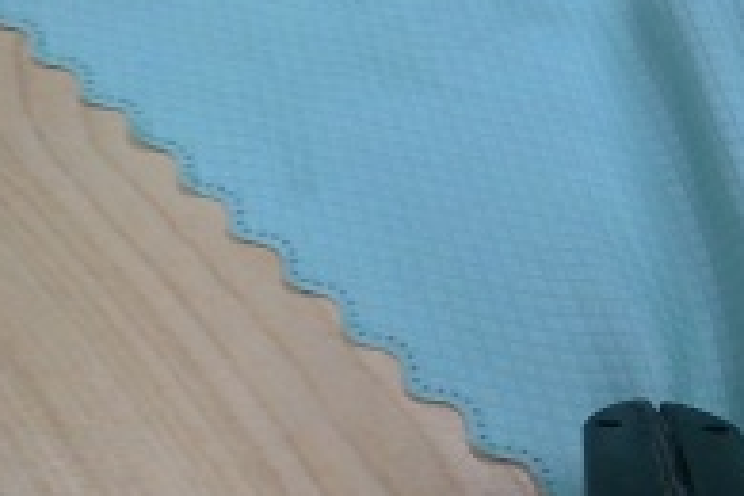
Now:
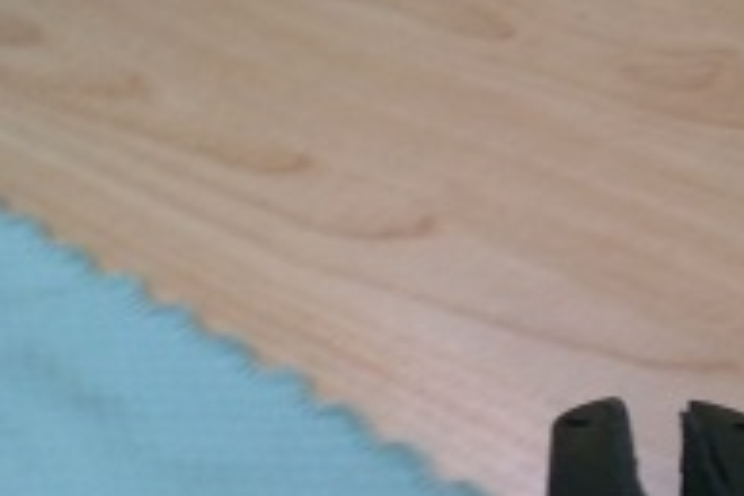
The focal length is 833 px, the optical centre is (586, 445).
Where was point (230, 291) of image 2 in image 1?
out of view
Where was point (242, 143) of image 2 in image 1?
out of view
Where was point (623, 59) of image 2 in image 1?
out of view
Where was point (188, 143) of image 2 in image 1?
out of view
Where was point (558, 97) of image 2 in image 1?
out of view
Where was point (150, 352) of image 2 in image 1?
out of view
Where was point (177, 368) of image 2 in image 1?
out of view
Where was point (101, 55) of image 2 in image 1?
out of view
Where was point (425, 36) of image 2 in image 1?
out of view
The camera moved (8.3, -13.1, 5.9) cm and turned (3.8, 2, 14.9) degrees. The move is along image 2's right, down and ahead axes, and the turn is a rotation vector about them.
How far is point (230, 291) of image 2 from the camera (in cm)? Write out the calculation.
Same point in image 1: out of view, so can't triangulate
Depth by eye: about 15.5 cm
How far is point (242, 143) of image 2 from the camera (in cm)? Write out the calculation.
Same point in image 1: out of view, so can't triangulate
Depth by eye: about 17.5 cm
